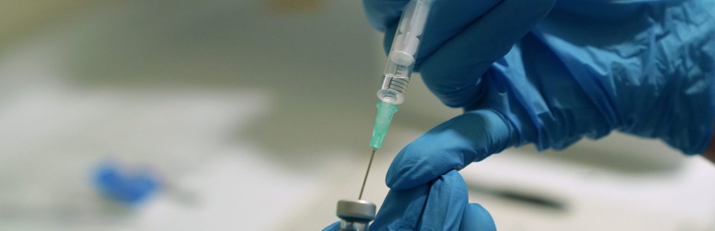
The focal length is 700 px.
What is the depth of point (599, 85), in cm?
26.9
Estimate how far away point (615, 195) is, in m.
0.41
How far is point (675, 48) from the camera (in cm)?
27.8
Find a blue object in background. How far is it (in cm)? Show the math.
Pixel: (125, 183)
Opposite edges: (93, 177), (158, 189)
Span in pixels = √((158 - 93)² + (189 - 177)²) = 66 px
Actual span ≈ 3.4 cm
Depth = focal length · actual span / span in pixels = 700 · 3.4 / 66 = 36.1 cm
